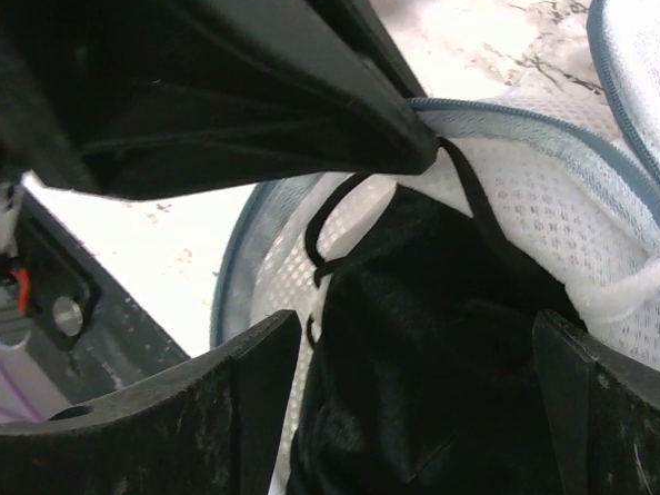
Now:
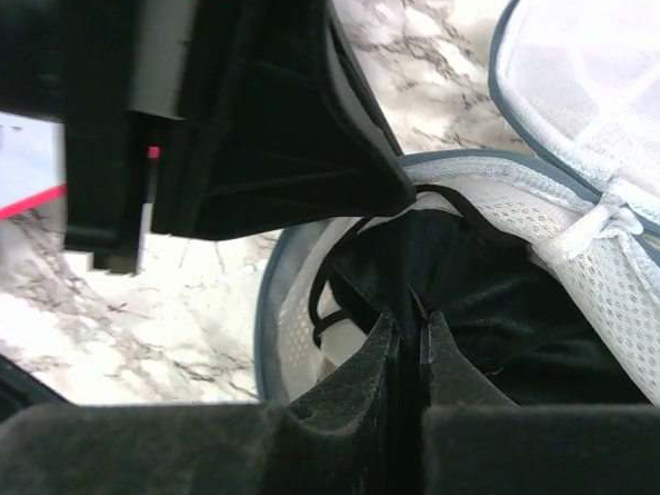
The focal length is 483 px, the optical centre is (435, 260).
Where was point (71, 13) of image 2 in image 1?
moved
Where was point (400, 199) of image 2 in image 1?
[409, 157]
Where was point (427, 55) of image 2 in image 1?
out of view
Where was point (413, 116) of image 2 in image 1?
[489, 23]
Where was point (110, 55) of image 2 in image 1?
moved
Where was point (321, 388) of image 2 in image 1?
on the gripper
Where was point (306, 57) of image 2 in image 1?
out of view
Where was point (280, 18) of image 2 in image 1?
moved
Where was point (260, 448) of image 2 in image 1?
on the gripper
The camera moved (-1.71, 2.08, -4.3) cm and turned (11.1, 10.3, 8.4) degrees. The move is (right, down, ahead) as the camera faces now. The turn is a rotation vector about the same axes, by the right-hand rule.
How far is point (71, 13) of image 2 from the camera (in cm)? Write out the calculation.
Same point in image 1: it moved, so can't triangulate
Depth by eye ≈ 6.8 cm
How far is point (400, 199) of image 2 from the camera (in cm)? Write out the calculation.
Same point in image 1: (409, 157)
Lens distortion: small
With the camera's turn undone = (409, 157) rotated by (-11.1, -10.3, -8.4) degrees = (313, 262)
Shift in x = 313 − 400 = -87 px
Pixels from centre = 313 − 435 = -122 px
Depth = (focal length × move right − pixels from centre × move ahead) / shift = (483 × (-1.71) − (-122) × (-4.3)) / (-87) = (-825.93 − 524.6) / (-87) = -1350.53 / (-87) = 15.5 cm
